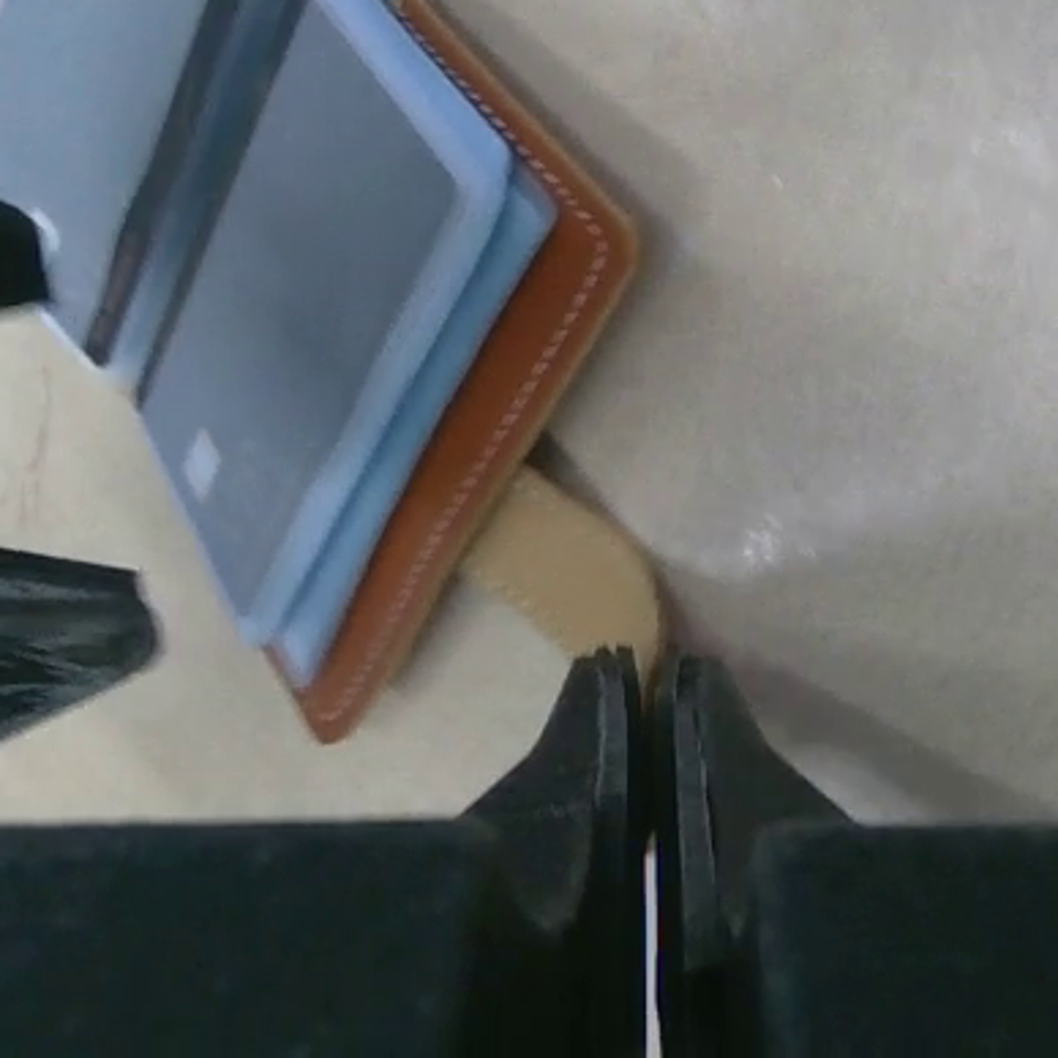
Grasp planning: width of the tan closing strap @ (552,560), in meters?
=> Something like 0.019 m.
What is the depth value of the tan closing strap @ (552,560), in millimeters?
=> Approximately 171 mm.
